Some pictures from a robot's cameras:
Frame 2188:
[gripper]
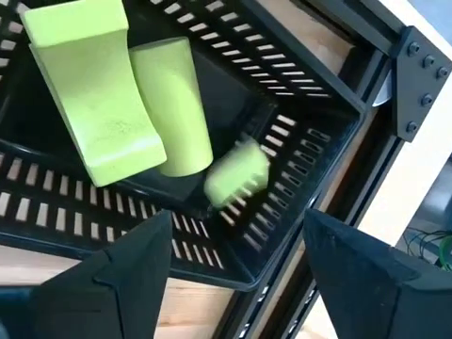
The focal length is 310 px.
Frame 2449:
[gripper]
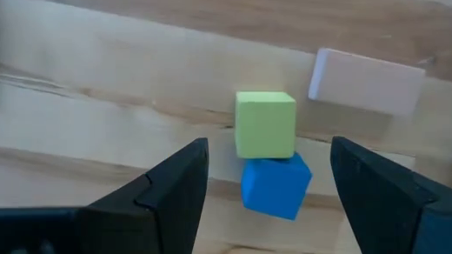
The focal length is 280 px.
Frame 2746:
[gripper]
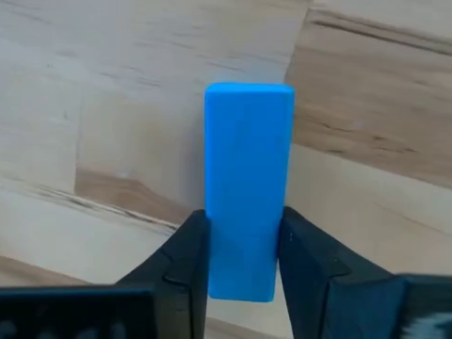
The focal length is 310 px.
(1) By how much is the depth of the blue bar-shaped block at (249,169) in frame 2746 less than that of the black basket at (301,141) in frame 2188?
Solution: 8.8 centimetres.
